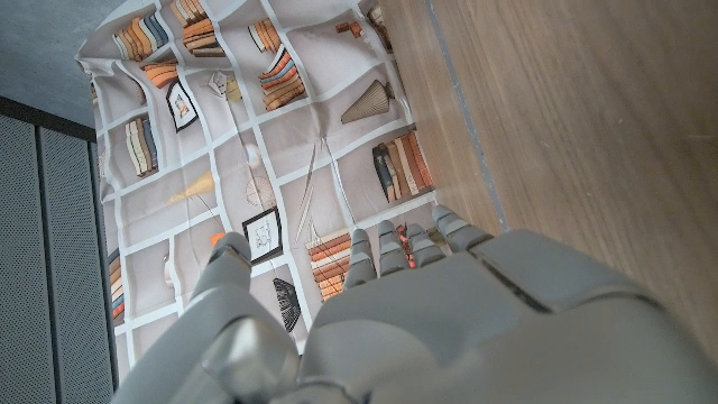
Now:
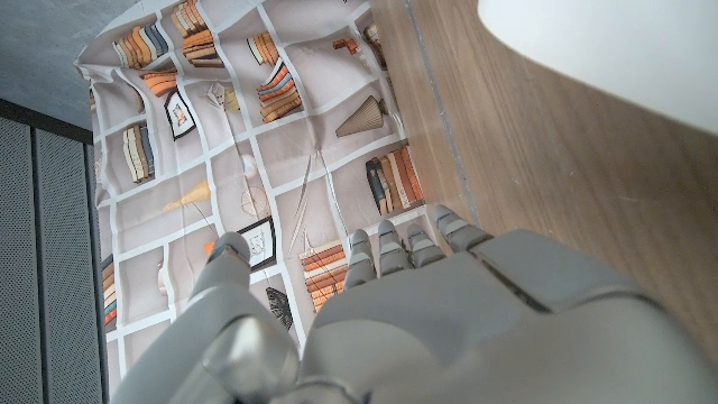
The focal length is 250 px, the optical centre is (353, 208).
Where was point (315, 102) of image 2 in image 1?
[319, 88]
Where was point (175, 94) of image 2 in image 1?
[176, 85]
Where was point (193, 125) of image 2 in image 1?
[195, 115]
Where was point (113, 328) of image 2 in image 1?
[122, 321]
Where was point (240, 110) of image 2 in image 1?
[242, 99]
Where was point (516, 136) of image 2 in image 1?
[548, 92]
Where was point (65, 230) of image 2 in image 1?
[71, 228]
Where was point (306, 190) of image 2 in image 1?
[312, 178]
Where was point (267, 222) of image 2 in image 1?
[272, 213]
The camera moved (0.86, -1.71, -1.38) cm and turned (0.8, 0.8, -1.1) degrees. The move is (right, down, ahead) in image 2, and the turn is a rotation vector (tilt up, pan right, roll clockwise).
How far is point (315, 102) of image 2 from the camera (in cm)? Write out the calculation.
Match in image 1: (319, 88)
Lens distortion: small, but non-square pixels can throw off triangulation
Depth by eye ≈ 64.2 cm
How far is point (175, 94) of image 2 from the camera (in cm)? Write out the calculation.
Match in image 1: (176, 85)
Lens distortion: small, but non-square pixels can throw off triangulation
Depth by eye ≈ 67.8 cm
